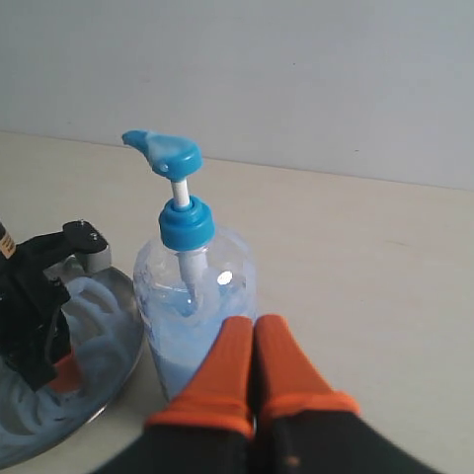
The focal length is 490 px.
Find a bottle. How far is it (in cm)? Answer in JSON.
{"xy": [192, 307], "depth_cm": 32.3}
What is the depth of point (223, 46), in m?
0.664
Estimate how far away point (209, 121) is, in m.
0.751
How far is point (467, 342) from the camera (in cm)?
47.3
